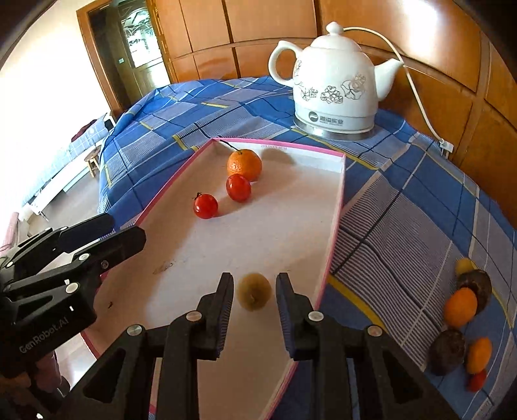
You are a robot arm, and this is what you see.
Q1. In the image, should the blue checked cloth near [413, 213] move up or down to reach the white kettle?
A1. up

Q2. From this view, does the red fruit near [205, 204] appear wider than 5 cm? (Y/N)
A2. N

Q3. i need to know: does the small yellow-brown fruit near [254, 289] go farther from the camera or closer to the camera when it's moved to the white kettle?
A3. farther

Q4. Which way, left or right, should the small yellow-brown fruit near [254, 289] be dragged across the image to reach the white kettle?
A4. right

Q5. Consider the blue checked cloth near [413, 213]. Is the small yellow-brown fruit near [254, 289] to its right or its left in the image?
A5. left

